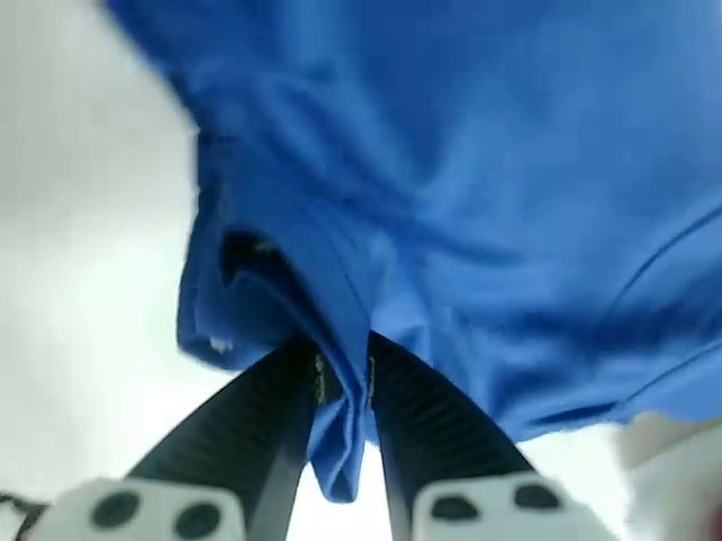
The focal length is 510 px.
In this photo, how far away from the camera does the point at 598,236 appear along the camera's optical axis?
0.502 ft

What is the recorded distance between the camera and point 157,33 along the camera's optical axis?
0.131 m

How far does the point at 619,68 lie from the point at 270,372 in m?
0.117

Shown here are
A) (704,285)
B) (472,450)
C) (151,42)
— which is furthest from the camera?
(704,285)

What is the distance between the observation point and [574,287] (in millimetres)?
160

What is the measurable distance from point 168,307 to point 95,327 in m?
0.026

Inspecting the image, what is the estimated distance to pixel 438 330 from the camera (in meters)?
0.160

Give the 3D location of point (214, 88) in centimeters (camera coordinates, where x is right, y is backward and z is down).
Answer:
(-4.2, -13.6, -4.9)

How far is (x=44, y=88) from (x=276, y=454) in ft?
0.398

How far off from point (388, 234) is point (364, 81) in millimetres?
42

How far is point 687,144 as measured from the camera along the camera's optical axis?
5.58 inches

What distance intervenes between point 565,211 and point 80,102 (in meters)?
0.141

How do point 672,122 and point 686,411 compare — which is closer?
point 672,122

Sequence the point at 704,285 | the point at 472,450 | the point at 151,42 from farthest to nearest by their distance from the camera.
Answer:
1. the point at 704,285
2. the point at 151,42
3. the point at 472,450

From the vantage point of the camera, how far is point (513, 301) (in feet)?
0.528

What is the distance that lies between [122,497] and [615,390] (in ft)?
0.489

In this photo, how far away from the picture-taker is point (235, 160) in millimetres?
138

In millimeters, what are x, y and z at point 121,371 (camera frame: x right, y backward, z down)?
(-86, -176, 35)

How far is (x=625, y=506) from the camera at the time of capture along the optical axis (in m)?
0.203

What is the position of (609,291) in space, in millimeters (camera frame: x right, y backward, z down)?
(74, -160, 6)

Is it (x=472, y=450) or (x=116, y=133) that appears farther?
(x=116, y=133)

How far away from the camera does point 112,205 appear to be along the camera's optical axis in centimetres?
15.3

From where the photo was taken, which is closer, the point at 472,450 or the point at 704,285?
the point at 472,450
